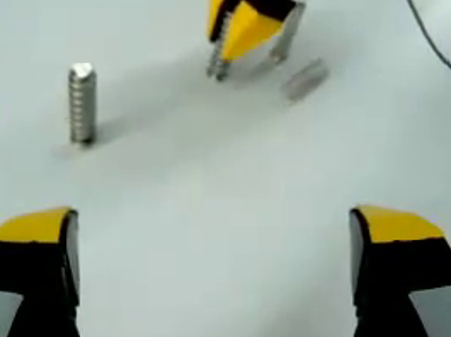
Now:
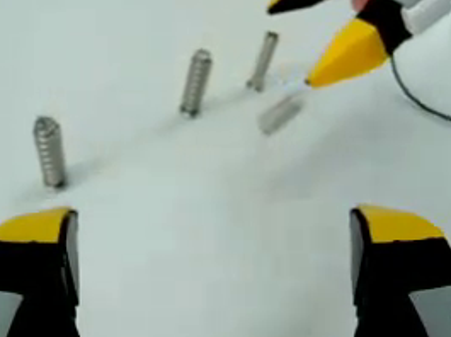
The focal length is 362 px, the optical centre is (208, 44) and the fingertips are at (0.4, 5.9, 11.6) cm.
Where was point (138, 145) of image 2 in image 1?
[163, 109]
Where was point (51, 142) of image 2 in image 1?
[85, 89]
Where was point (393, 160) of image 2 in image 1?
[414, 134]
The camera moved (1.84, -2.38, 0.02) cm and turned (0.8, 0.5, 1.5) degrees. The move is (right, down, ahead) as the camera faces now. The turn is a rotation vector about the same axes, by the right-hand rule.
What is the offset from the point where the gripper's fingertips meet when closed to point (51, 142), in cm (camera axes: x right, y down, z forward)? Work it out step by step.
Match in image 1: (85, 89)
Lens distortion: too large to triangulate
Depth ~ 17.5 cm
Right of the camera ~ -8.3 cm
Down from the camera ~ 5.2 cm
From the fingertips = (right, down, depth) - fingertips = (-8.3, 5.2, 17.5) - (0.4, 5.9, 11.6) = (-8.7, -0.7, 5.9) cm
Between the fingers? no
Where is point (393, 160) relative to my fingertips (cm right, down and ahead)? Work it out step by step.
Match in image 1: (414, 134)
Lens distortion: too large to triangulate
Depth ~ 27.5 cm
Right of the camera ~ 16.2 cm
Down from the camera ~ 10.2 cm
From the fingertips = (right, down, depth) - fingertips = (16.2, 10.2, 27.5) - (0.4, 5.9, 11.6) = (15.8, 4.3, 15.9) cm
Between the fingers? no
